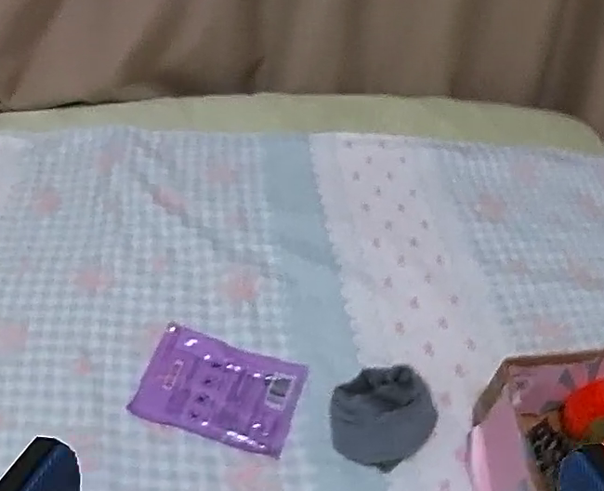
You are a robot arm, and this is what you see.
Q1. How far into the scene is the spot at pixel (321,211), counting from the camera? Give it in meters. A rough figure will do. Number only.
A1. 0.73

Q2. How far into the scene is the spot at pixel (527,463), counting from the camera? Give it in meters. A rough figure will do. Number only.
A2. 0.39

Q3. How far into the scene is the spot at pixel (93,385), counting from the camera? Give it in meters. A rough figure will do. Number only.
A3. 0.52

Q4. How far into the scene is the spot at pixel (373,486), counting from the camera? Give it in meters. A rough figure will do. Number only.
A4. 0.48

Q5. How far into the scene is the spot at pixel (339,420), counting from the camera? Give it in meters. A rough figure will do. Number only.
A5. 0.48

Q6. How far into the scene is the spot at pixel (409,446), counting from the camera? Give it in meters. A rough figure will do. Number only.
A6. 0.47

